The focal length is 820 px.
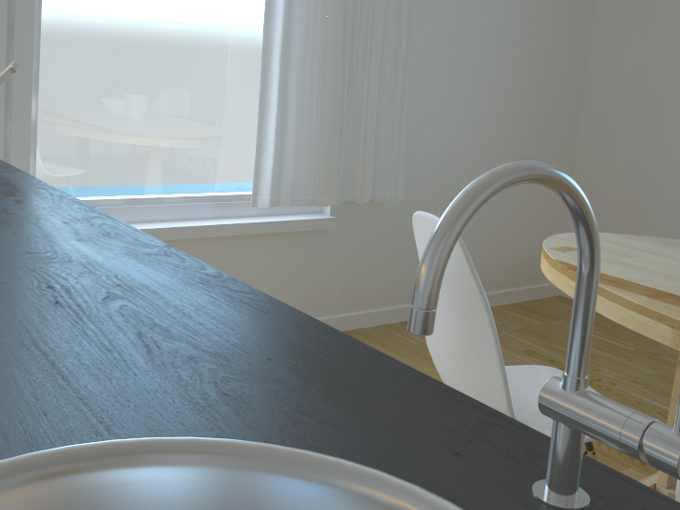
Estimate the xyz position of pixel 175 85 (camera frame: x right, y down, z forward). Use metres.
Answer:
(-0.64, -0.66, 3.13)

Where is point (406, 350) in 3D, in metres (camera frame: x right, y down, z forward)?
(0.29, 0.41, 3.65)

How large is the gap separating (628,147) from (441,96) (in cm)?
116

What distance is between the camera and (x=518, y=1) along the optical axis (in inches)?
159

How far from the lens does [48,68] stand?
283cm

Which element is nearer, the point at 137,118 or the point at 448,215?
the point at 448,215

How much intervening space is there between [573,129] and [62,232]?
3856mm

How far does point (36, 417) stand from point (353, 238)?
318 centimetres

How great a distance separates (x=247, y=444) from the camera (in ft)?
1.84

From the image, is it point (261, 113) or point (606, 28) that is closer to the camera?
point (261, 113)

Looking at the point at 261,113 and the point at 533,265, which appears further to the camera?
the point at 533,265

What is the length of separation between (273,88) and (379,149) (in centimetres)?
61

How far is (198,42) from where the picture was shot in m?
3.15

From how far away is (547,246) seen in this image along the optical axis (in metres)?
2.45

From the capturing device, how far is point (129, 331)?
0.76 meters

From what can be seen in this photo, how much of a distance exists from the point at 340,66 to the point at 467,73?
89cm

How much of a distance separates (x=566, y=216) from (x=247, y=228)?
84.1 inches

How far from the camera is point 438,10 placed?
374 centimetres

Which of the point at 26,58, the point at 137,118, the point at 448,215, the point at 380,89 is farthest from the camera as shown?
the point at 380,89

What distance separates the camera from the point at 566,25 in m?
4.31

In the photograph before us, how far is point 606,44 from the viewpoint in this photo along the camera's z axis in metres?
4.37

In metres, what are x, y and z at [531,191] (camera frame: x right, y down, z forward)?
(1.03, -0.34, 4.43)

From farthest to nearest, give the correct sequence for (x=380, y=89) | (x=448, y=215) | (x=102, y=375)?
(x=380, y=89) > (x=102, y=375) > (x=448, y=215)
